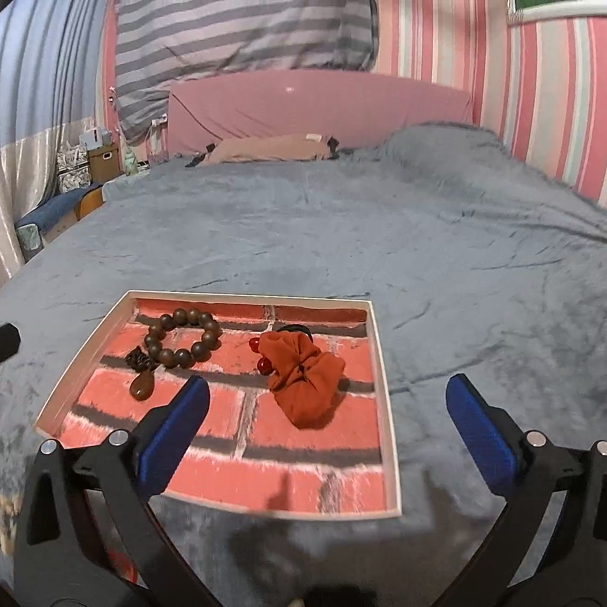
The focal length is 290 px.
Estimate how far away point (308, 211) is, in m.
0.675
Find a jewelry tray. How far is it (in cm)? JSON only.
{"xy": [248, 462], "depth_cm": 20.4}
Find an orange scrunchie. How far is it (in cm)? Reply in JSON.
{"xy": [305, 378], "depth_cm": 23.7}
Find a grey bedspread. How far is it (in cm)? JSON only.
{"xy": [489, 272], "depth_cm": 43.9}
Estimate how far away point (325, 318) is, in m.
0.350
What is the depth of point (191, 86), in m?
1.340
